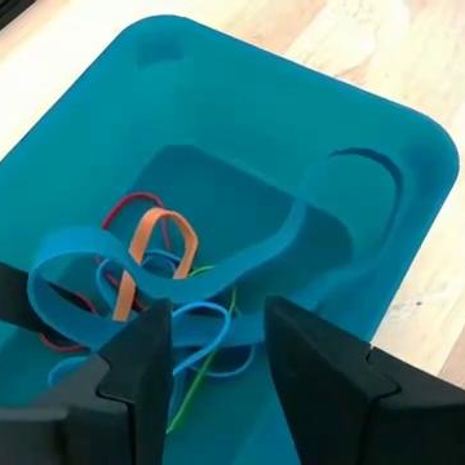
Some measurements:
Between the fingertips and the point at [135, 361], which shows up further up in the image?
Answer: the fingertips
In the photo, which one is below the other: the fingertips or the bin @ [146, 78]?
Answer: the fingertips
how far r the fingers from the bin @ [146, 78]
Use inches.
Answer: approx 4.4 in
